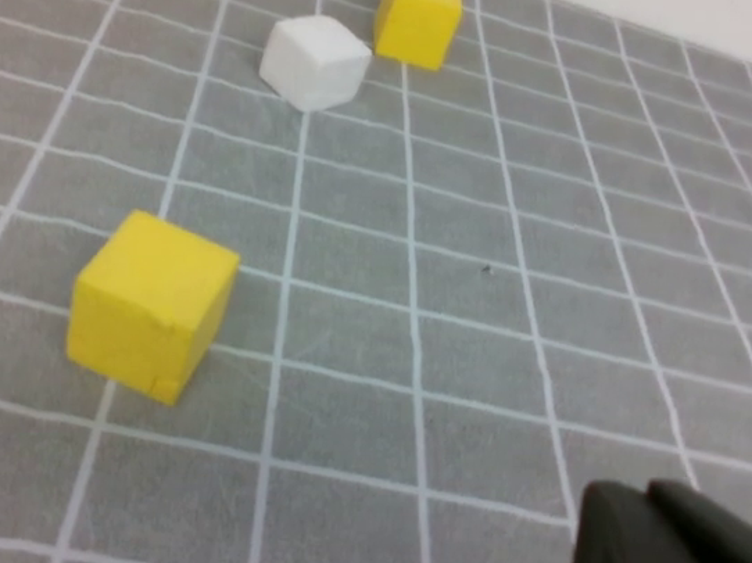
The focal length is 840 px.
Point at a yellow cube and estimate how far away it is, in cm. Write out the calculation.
Pixel: (150, 305)
Edges: (113, 379), (182, 229)
Size in the image = √((182 - 113)² + (379 - 229)²) = 165 px
Real size ≈ 4.7 cm
Distance from the camera = focal length · real size / size in the image = 840 · 4.7 / 165 = 23.9 cm
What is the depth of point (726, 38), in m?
0.552
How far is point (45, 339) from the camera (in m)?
0.244
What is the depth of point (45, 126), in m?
0.310
